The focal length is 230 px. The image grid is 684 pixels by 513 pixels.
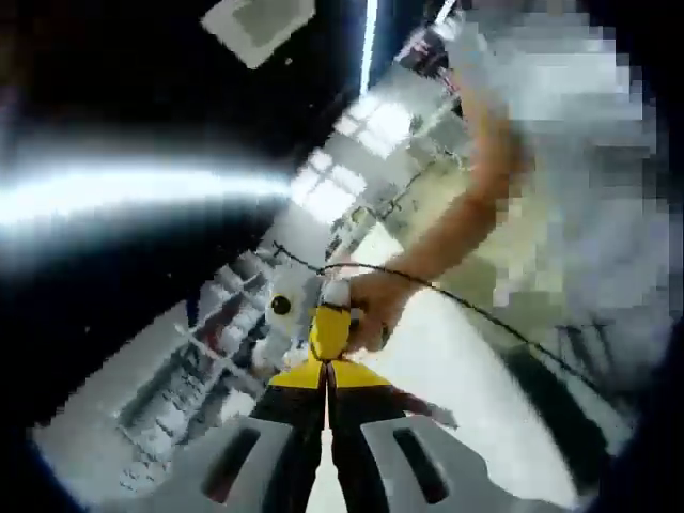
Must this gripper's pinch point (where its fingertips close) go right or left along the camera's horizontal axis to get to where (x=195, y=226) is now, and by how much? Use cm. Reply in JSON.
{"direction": "left", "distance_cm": 191.7}

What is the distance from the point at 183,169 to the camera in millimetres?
1830

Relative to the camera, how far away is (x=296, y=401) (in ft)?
0.232

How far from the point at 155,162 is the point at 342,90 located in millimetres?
3869

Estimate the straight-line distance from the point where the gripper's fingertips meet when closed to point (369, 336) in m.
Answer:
0.094

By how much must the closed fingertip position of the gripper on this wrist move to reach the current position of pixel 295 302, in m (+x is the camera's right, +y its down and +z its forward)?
(-0.041, -0.002, 0.117)

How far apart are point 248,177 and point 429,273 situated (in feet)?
11.698

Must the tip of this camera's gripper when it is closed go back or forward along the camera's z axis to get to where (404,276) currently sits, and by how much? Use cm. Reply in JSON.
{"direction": "forward", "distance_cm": 11.5}

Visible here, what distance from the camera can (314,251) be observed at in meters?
5.063

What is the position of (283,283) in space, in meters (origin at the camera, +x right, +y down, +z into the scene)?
(-0.057, 0.027, 0.245)

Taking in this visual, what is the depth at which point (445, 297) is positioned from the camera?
0.416m

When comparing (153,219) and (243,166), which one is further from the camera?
(243,166)

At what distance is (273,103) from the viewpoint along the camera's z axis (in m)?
2.510

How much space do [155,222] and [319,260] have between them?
3661 mm

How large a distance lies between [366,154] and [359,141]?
0.974ft

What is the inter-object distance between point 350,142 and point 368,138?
37.9cm

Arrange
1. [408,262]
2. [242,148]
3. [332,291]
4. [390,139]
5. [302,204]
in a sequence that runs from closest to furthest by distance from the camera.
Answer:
[332,291], [408,262], [242,148], [390,139], [302,204]

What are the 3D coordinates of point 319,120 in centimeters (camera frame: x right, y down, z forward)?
(-33.1, -284.2, 397.8)

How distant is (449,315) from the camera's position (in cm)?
37.4

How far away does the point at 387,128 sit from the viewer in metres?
3.884

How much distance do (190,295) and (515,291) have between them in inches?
159.45

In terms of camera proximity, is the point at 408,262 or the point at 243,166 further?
the point at 243,166

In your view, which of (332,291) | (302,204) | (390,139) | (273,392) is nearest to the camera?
(273,392)

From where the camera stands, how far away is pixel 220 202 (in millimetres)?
2974

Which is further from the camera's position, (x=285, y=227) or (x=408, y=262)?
(x=285, y=227)

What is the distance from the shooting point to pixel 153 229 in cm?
182.5

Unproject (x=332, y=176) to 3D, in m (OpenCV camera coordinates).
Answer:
(-0.048, -1.690, 4.422)
